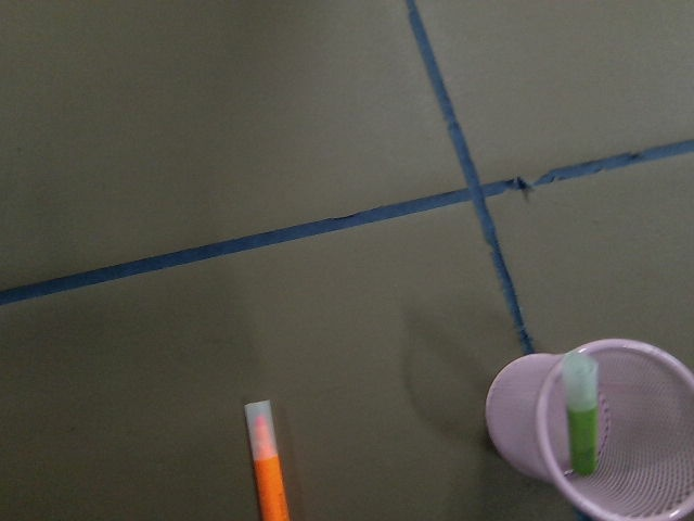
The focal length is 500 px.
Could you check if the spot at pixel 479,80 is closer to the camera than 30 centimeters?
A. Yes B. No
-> B.
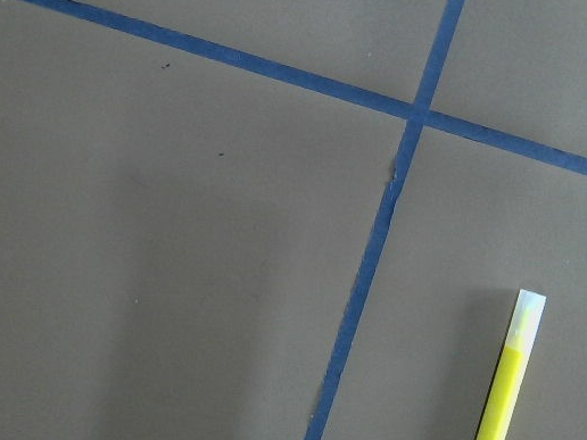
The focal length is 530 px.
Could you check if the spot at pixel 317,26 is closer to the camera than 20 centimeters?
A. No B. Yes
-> A.
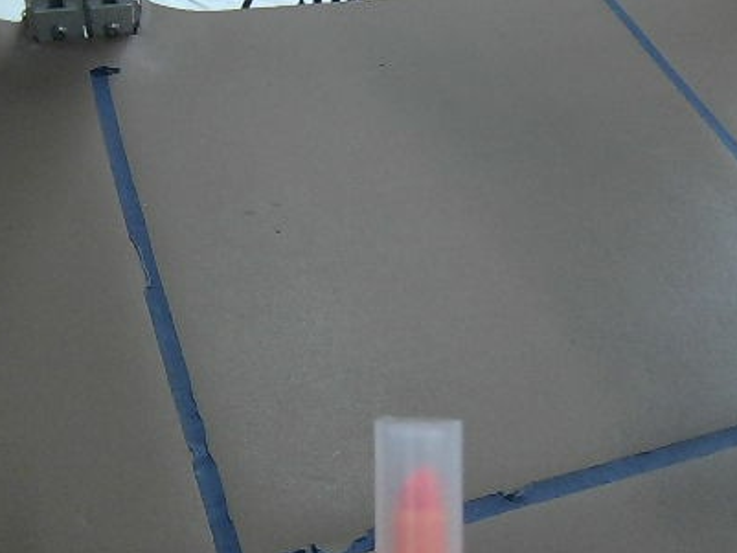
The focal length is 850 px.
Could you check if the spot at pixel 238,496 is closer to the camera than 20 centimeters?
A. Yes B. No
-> B.
